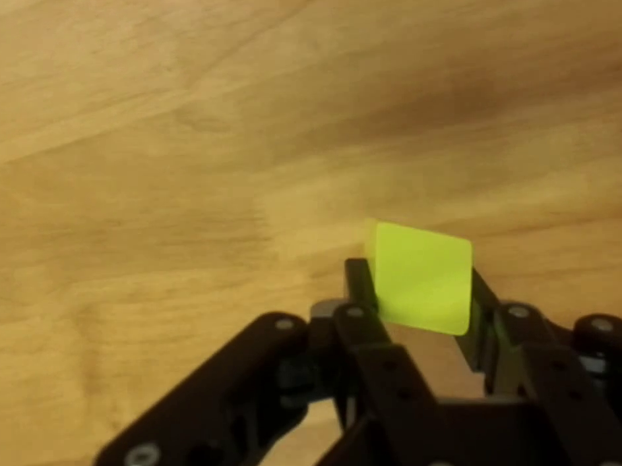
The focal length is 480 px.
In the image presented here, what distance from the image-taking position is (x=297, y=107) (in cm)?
20.1

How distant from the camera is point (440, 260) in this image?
147 millimetres

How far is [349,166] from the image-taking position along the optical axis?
0.658 feet

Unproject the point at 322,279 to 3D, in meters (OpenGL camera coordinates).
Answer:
(0.005, -0.020, -0.210)

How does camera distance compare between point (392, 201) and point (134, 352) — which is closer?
point (392, 201)

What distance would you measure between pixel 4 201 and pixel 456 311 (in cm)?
21.5

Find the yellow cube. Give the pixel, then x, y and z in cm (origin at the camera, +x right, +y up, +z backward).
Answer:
(422, 279), at (3.4, -1.4, -14.5)

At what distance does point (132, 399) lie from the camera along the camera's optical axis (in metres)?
0.24

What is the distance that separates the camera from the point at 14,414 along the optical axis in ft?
0.83

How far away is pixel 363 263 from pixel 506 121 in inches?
3.26

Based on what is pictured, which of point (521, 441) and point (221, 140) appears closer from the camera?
point (521, 441)

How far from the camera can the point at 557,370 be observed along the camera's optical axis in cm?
9.5

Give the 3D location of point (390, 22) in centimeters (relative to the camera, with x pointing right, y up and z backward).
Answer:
(3.1, 8.2, -18.9)

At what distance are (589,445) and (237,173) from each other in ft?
0.55

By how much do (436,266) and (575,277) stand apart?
0.08 meters

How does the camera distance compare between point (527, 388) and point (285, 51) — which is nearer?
point (527, 388)

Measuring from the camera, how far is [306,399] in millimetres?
120

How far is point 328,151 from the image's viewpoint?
0.661 ft
